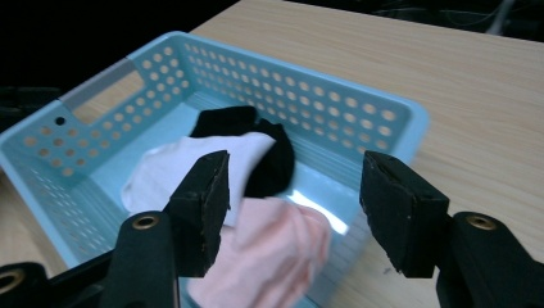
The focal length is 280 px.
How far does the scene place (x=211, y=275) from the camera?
200 mm

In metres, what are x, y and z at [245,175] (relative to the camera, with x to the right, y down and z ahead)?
(-0.022, 0.018, 0.233)

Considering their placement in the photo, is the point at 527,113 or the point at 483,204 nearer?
the point at 483,204

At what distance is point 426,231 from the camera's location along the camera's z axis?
0.069m

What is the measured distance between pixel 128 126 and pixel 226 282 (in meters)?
0.221

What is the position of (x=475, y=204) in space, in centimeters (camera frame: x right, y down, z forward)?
(16.3, 4.1, 22.2)

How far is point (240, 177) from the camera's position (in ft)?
0.757

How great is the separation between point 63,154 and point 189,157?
5.45 inches

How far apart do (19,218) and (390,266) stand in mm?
360

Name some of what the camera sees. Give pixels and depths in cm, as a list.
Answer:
- pink cloth (270,257): 19.9 cm
- white cloth (167,170): 25.4 cm

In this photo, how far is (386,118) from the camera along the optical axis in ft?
0.673

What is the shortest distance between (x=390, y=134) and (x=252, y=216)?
122mm

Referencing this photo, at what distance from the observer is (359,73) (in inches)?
13.78

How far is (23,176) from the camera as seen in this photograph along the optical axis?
0.215 meters

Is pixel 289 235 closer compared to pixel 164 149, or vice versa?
pixel 289 235

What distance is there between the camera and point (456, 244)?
0.207 feet

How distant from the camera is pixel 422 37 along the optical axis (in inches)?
14.94

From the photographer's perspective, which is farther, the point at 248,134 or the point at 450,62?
the point at 450,62
